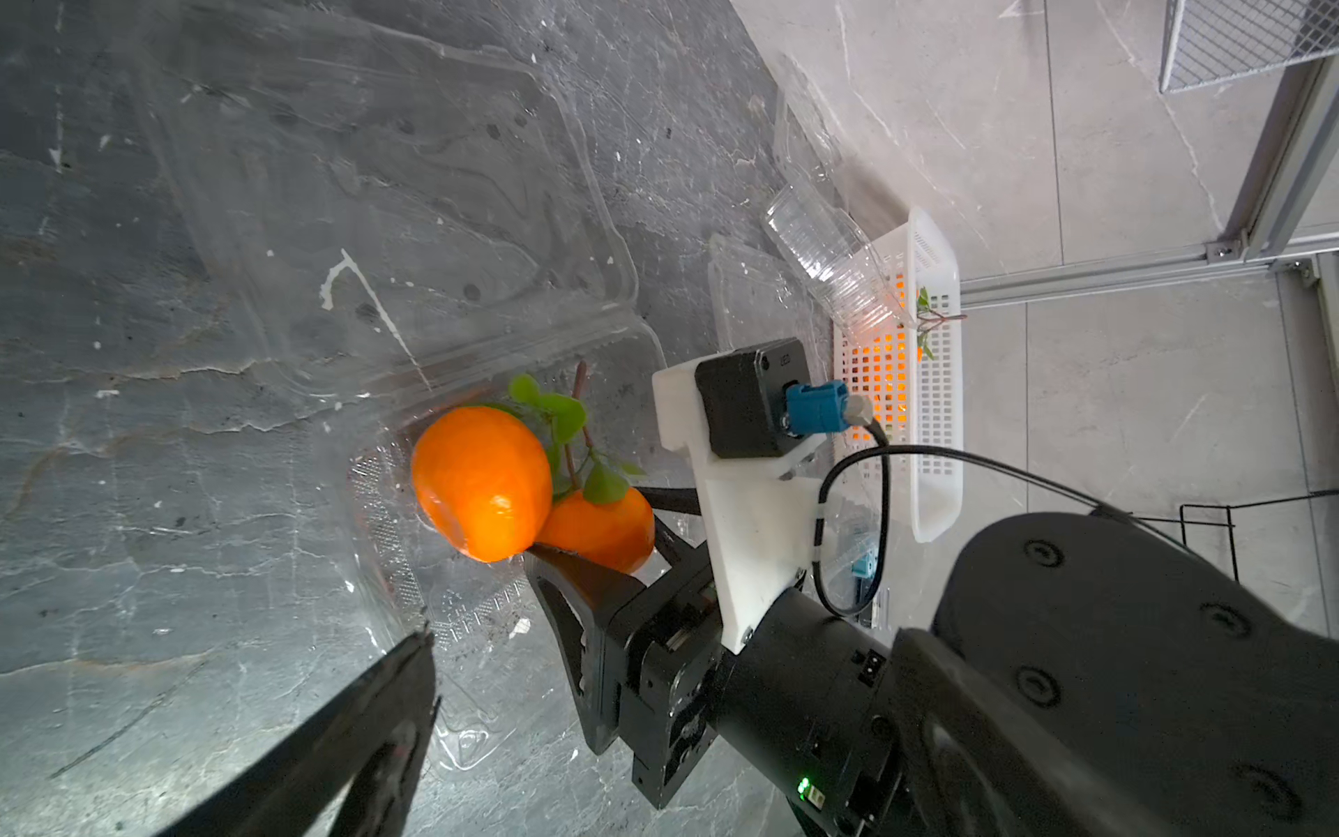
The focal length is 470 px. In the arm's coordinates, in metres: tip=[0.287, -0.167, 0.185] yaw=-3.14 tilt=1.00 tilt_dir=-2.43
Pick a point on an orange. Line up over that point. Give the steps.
Orange: pixel (481, 463)
Spot straight below the gripper: (371, 553)
Error right in the image ≈ 0.018 m
Error up in the image ≈ 0.037 m
Image right, in the arm's axes = (cos(yaw), sin(yaw)) = (cos(-3.14), sin(-3.14)) = (-1.000, -0.002)
Image up, in the arm's axes = (-sin(yaw), cos(yaw)) = (0.002, -1.000)
Move = error right · image right + error up · image up = 0.018 · (-1.000, -0.002) + 0.037 · (0.002, -1.000) = (-0.018, -0.037) m
Target = tip + move = (0.287, -0.167) + (-0.018, -0.037) = (0.269, -0.204) m
Length of the move = √((-0.018)² + (-0.037)²) = 0.041 m
Lined up before the move (within 0.02 m)? 0.041 ≥ 0.02, so no
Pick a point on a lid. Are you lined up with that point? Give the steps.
Lid: pixel (374, 161)
Spot straight below the gripper: (371, 553)
Error right in the image ≈ -0.011 m
Error up in the image ≈ 0.162 m
Image right, in the arm's axes = (cos(yaw), sin(yaw)) = (cos(-3.14), sin(-3.14)) = (-1.000, -0.002)
Image up, in the arm's axes = (-sin(yaw), cos(yaw)) = (0.002, -1.000)
Move = error right · image right + error up · image up = -0.011 · (-1.000, -0.002) + 0.162 · (0.002, -1.000) = (0.011, -0.162) m
Target = tip + move = (0.287, -0.167) + (0.011, -0.162) = (0.298, -0.329) m
Length of the move = √(0.011² + (-0.162)²) = 0.162 m
Lined up (within 0.02 m)? 0.162 ≥ 0.02, so no
